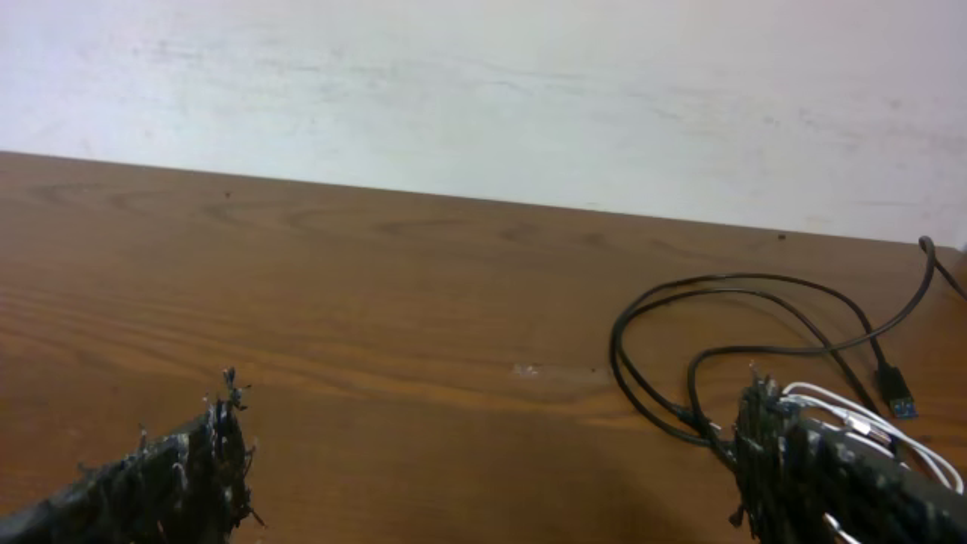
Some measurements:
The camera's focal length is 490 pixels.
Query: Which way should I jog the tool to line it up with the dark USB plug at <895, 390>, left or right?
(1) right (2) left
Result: 1
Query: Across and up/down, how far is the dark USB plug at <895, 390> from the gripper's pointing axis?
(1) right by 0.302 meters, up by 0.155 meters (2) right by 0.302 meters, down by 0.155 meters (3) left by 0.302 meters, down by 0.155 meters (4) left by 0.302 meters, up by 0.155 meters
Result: 2
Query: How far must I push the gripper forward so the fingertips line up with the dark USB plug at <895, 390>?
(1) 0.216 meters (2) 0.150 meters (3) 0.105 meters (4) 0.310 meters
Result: 1
